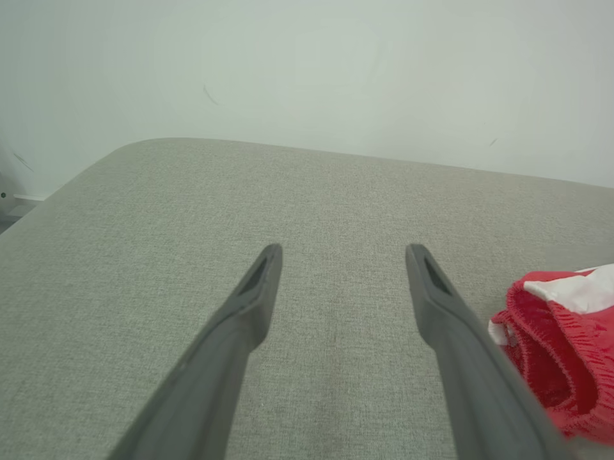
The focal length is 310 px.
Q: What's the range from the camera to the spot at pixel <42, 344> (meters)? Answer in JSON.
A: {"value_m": 0.216}
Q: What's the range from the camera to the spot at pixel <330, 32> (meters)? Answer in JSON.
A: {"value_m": 0.509}
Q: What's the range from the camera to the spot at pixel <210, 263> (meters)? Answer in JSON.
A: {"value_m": 0.264}
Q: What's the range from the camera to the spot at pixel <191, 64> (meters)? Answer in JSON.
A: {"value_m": 0.567}
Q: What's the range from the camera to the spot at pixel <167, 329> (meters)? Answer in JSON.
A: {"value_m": 0.222}
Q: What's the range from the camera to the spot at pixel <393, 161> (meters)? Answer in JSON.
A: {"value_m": 0.453}
